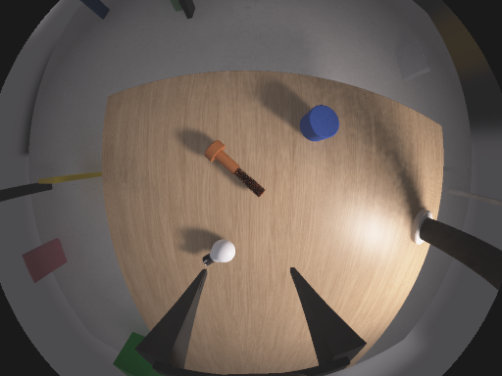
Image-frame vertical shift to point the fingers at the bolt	Up.
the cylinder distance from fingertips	195 mm.
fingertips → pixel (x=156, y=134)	245 mm.
